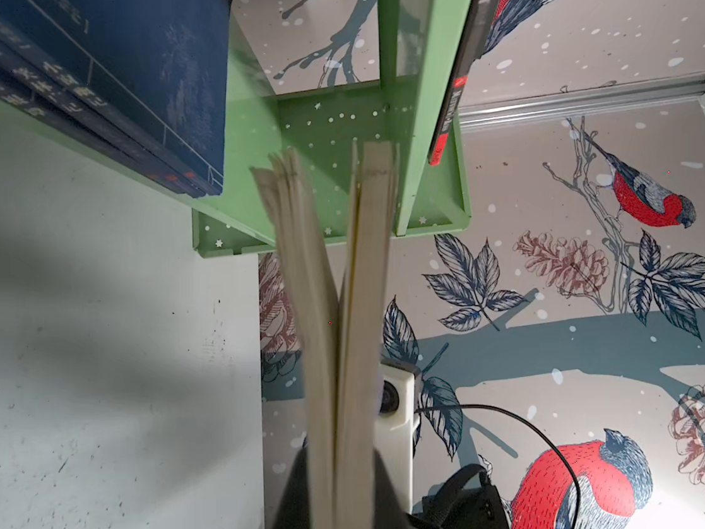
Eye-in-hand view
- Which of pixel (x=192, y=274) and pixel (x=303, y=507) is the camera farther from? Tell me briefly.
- Comparing how far pixel (x=192, y=274) and pixel (x=303, y=507) are from the camera, the farther is pixel (x=192, y=274).
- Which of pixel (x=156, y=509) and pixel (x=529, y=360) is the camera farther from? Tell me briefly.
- Comparing how far pixel (x=156, y=509) and pixel (x=529, y=360) are from the camera, the farther is pixel (x=529, y=360).
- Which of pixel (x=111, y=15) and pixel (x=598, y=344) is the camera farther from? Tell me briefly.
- Comparing how far pixel (x=111, y=15) and pixel (x=598, y=344) are from the camera, the farther is pixel (x=598, y=344).
